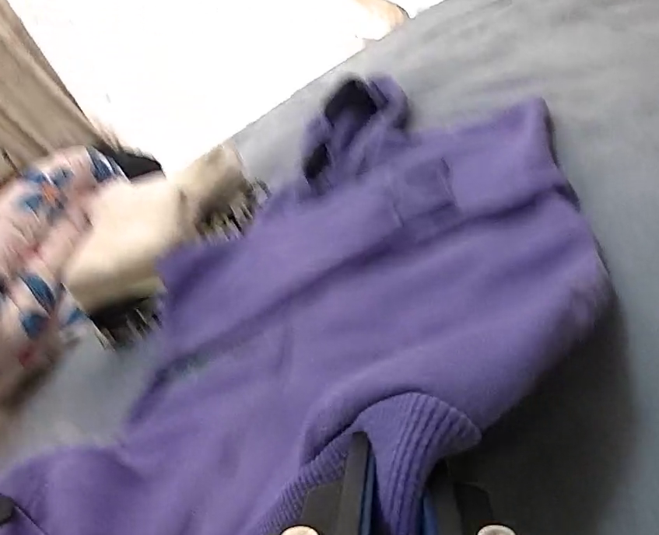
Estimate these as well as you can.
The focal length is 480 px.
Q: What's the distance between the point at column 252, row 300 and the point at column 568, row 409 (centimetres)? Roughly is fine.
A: around 33 centimetres
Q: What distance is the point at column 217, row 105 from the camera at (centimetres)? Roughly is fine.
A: around 147 centimetres
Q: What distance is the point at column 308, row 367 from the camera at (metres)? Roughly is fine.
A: around 0.34 metres
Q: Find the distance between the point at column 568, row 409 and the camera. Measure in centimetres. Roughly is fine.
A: around 19 centimetres
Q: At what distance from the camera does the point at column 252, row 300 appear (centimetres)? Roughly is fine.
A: around 46 centimetres
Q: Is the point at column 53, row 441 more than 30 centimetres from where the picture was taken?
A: yes
